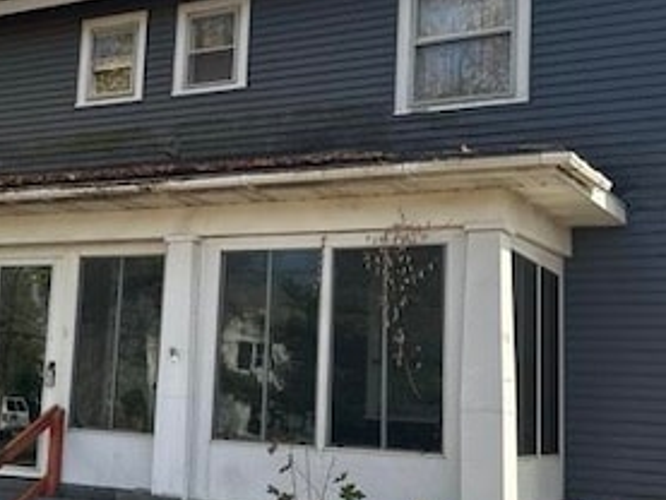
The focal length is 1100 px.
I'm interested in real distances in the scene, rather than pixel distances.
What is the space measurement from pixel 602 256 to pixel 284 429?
3.15 m

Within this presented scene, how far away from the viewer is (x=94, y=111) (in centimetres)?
1211

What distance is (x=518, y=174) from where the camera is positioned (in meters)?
7.93

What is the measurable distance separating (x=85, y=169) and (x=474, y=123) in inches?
170

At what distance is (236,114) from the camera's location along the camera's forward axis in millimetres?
11288

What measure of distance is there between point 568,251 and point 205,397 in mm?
3375

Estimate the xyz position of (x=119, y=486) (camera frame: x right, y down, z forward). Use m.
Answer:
(-1.86, 2.06, 9.48)

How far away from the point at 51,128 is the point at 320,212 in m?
4.81

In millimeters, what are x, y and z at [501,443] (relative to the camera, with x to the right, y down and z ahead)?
(1175, 1366, 8012)

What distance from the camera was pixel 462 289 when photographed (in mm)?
8370

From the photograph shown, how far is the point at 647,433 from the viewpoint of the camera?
940 centimetres

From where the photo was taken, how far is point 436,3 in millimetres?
10632

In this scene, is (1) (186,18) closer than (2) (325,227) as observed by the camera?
No

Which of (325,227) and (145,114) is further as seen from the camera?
(145,114)

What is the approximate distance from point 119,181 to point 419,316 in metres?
2.77

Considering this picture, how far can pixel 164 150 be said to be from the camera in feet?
37.8

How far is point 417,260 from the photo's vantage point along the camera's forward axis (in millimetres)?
8618

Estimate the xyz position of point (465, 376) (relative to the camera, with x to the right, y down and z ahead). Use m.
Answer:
(0.95, 0.92, 8.22)

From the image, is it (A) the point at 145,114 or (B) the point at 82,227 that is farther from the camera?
(A) the point at 145,114

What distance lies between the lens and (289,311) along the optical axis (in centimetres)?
899

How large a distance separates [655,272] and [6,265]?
5876 mm
